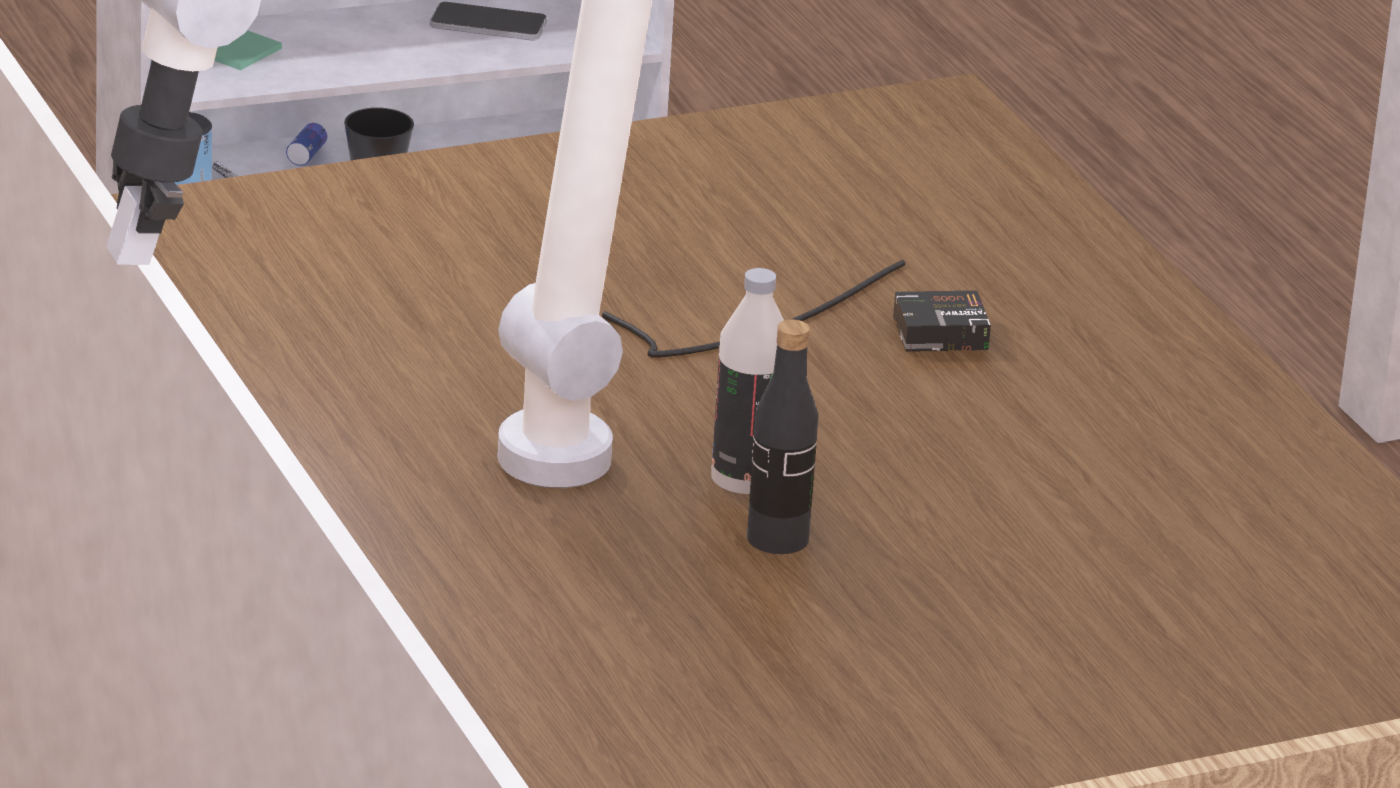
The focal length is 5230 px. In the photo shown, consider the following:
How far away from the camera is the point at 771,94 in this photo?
7733 mm

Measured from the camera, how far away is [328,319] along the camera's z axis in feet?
17.594

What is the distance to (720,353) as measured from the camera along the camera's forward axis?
5.055 meters

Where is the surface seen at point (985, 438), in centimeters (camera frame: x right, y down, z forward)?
(28.5, 4.4, 522.3)

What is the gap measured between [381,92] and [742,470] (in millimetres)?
1755

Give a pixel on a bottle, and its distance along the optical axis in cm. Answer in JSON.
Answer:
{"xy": [784, 450], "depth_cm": 494.8}

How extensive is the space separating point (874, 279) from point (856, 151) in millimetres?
310

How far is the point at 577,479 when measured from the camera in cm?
508.5

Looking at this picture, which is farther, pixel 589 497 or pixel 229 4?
pixel 589 497

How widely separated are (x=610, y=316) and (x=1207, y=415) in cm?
62.2

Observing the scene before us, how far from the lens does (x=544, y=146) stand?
5.737m

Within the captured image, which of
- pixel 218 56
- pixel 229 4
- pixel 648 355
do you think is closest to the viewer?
pixel 229 4

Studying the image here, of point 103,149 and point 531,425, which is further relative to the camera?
point 103,149

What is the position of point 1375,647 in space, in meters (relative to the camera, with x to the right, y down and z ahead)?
(0.635, 0.238, 4.916)

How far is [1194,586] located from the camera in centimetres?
499.5

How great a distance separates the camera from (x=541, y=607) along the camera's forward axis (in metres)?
4.895

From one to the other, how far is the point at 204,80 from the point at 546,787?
200.6 centimetres

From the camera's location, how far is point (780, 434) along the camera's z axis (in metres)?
4.940
